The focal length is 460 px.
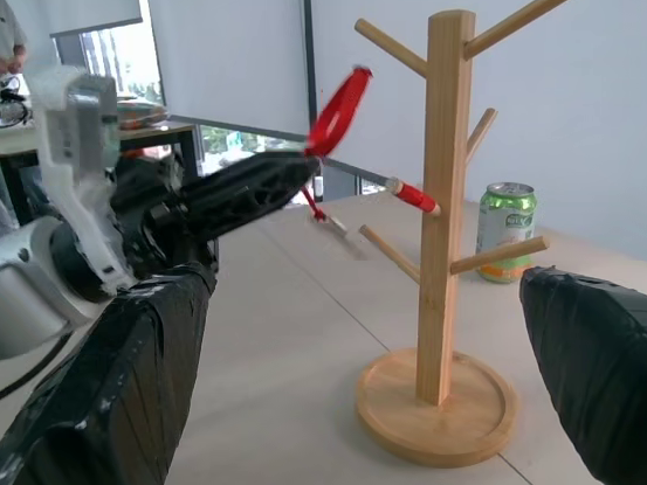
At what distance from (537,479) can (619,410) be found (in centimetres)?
28.7

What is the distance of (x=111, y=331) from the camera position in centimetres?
6.8

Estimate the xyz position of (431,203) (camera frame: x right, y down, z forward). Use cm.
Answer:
(6.5, -2.3, 27.8)

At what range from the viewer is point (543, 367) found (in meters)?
0.092

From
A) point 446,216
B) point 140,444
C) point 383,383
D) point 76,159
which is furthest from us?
point 383,383

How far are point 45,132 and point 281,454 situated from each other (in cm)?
25.8

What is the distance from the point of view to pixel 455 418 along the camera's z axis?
341 millimetres

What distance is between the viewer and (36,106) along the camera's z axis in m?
0.200

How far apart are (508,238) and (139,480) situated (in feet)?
1.718

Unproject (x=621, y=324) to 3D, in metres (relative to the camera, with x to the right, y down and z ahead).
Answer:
(0.046, 0.013, 0.071)

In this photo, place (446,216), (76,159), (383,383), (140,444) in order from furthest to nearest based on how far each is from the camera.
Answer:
(383,383)
(446,216)
(76,159)
(140,444)

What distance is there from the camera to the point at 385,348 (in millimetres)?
441

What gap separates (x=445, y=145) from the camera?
0.912ft

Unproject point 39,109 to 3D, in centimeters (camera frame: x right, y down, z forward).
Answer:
(-12.6, -5.9, 20.0)

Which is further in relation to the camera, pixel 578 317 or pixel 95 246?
pixel 95 246

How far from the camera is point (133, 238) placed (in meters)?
0.228

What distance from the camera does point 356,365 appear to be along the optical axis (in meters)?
0.421

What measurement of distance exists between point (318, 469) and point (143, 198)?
220 mm

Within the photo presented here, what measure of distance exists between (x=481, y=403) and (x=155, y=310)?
13.27 inches

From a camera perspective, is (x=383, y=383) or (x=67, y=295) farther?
(x=383, y=383)

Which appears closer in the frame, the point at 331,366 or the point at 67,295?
the point at 67,295

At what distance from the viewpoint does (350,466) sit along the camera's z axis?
322 mm

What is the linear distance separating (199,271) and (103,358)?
1.43 inches
